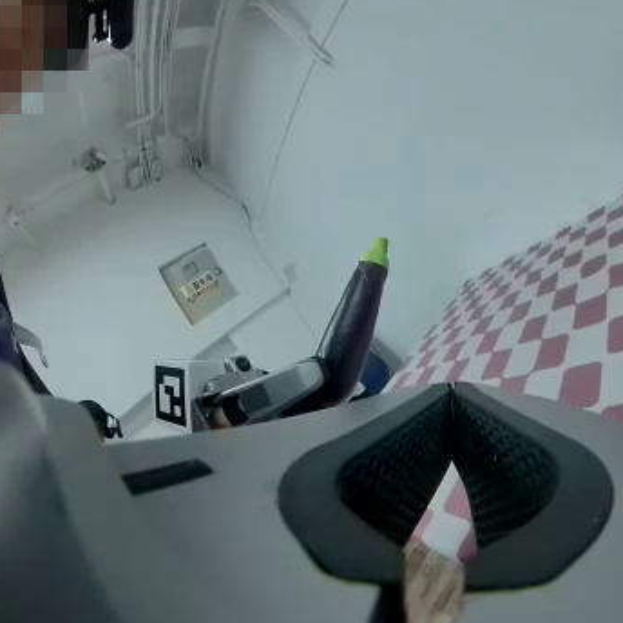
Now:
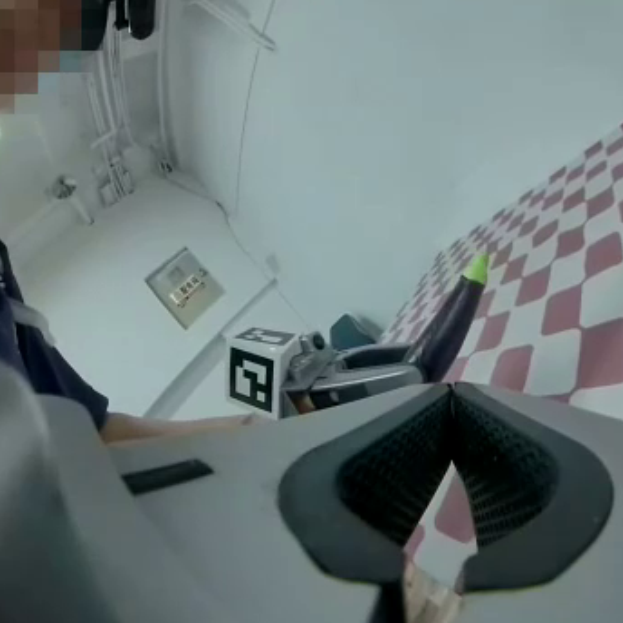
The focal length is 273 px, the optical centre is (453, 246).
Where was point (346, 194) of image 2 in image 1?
[382, 213]
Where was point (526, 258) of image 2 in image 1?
[576, 287]
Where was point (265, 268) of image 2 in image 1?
[281, 277]
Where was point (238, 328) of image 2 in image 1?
[245, 333]
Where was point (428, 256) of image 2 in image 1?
[457, 284]
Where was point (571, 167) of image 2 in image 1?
[610, 208]
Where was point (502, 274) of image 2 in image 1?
[551, 301]
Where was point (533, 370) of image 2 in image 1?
[603, 384]
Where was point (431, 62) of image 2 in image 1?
[488, 98]
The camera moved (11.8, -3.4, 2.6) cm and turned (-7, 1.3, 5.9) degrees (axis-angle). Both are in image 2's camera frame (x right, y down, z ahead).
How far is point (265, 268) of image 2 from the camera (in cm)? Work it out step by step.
Same point in image 1: (281, 277)
Lens distortion: too large to triangulate
Depth by eye ≈ 214.9 cm
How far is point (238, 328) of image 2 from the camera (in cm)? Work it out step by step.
Same point in image 1: (245, 333)
Lens distortion: too large to triangulate
Depth by eye ≈ 185.9 cm
